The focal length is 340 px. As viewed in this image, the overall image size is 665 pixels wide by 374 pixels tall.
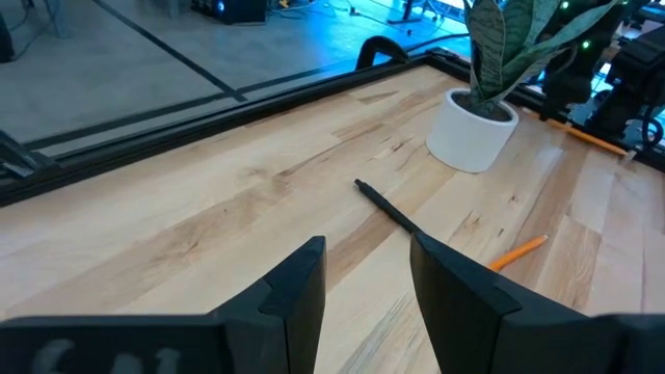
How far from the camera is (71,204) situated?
28.0 centimetres

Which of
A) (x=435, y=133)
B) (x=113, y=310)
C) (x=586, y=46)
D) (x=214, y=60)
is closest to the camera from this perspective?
(x=113, y=310)

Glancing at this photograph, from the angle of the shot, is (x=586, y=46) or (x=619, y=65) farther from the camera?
(x=619, y=65)

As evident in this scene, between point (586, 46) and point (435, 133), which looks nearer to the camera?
point (435, 133)

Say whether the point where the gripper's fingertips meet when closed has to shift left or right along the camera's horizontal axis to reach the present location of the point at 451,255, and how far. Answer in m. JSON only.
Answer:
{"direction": "right", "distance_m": 0.020}

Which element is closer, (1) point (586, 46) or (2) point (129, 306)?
(2) point (129, 306)

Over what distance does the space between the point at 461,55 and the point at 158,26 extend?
3.00 m

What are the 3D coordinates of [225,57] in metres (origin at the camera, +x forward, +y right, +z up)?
(2.690, -0.882, 1.068)

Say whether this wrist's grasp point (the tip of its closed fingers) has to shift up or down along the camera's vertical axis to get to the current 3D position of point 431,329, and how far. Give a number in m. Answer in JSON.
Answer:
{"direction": "down", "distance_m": 0.018}

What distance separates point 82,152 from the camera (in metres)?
0.30

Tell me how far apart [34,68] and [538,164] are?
8.908 ft

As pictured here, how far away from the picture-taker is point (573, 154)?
1.831ft

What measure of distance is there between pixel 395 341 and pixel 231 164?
0.24 meters

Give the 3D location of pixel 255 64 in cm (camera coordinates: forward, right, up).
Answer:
(269.9, -64.9, 101.1)

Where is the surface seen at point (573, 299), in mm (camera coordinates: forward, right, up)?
(314, 223, -103)

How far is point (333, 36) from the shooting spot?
3631 millimetres

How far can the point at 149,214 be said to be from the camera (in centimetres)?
29.0

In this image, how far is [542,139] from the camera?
1.893ft

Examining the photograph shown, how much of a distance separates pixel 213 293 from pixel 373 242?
147 millimetres

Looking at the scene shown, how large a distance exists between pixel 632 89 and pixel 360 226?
556 millimetres

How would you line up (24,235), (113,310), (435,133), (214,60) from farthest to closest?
(214,60) > (435,133) > (24,235) > (113,310)

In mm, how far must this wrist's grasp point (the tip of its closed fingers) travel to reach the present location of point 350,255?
196

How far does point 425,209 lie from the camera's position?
37.1cm

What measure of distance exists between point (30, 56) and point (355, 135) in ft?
8.76

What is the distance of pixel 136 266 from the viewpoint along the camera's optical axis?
0.825 feet

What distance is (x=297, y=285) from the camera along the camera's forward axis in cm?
7.1

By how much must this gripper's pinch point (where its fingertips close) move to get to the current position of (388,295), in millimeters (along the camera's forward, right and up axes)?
(168, 33, -68)
